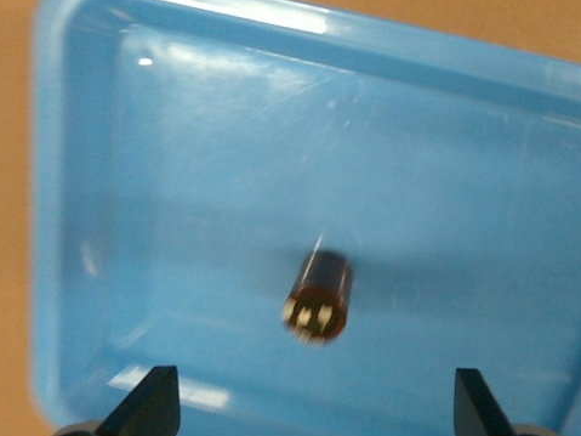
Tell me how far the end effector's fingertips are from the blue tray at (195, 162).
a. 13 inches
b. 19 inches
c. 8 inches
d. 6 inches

d. 6 inches

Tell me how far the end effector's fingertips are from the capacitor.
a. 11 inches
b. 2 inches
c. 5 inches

b. 2 inches

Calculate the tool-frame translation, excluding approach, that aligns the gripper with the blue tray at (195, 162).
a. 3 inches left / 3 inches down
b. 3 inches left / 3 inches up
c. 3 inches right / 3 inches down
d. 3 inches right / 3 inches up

b. 3 inches left / 3 inches up

